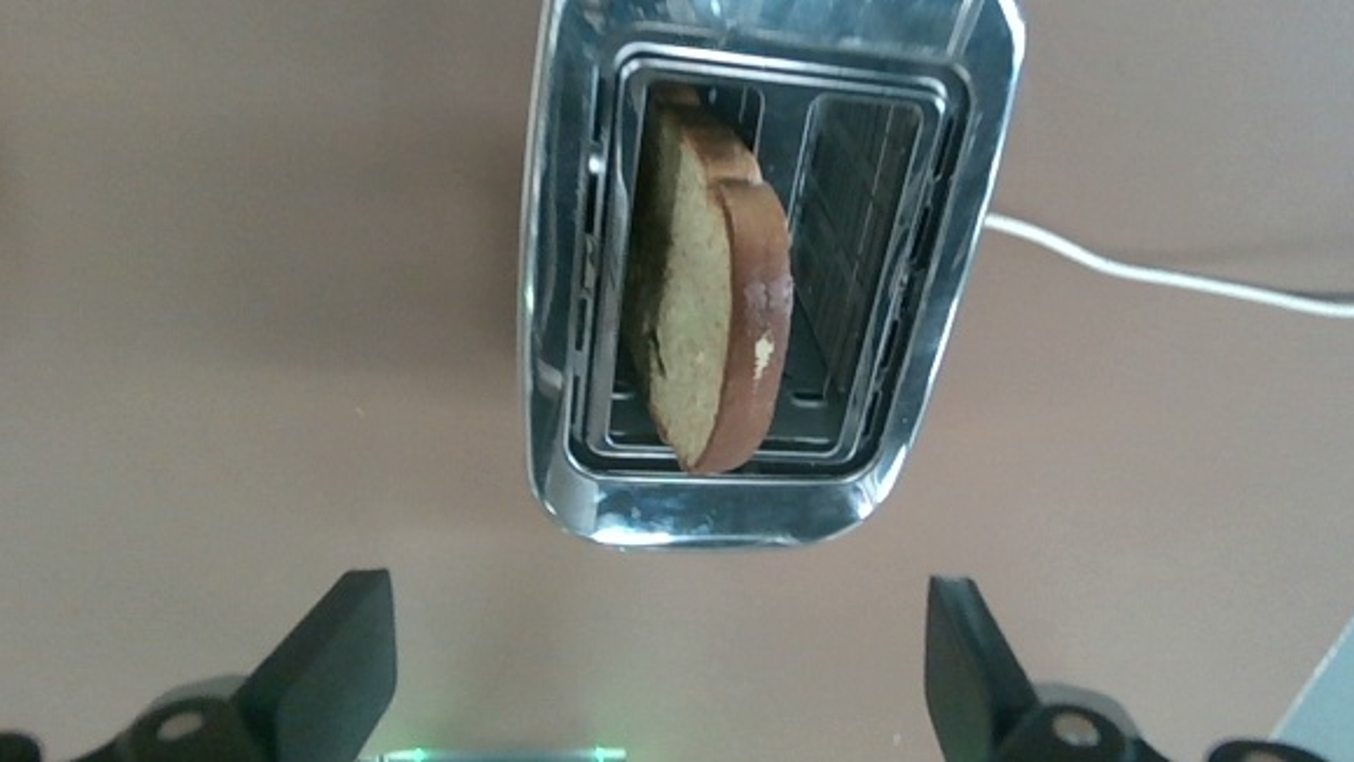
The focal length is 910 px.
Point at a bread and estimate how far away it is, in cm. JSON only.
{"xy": [707, 312], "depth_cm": 27.4}
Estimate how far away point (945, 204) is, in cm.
30.6
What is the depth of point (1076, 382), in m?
0.58
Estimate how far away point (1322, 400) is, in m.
0.62
